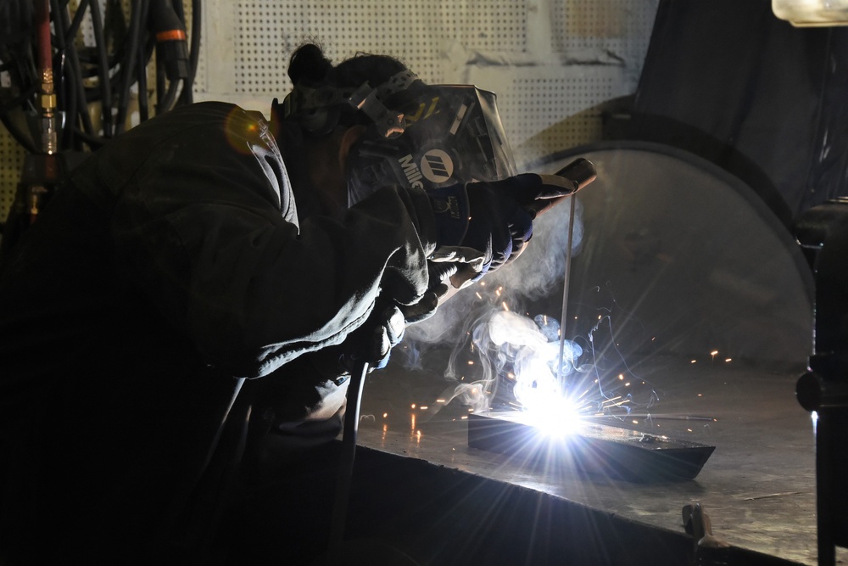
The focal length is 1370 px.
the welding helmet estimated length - 0.32 metres
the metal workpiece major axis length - 0.30 metres
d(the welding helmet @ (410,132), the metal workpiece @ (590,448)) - 0.50 metres
